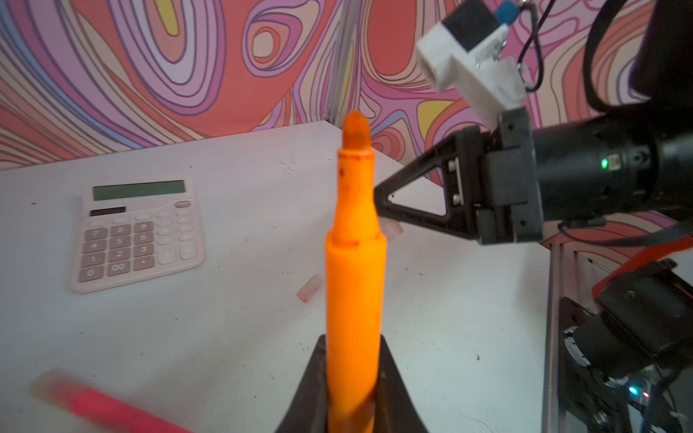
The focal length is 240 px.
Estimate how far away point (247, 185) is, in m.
0.449
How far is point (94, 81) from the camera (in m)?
0.397
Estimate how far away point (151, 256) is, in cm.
28.1
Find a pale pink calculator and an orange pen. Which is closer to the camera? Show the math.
Pale pink calculator: at (140, 232), depth ≈ 29.5 cm
Orange pen: at (354, 242), depth ≈ 5.3 cm
Compare the depths: 5.3 < 29.5
Closer: orange pen
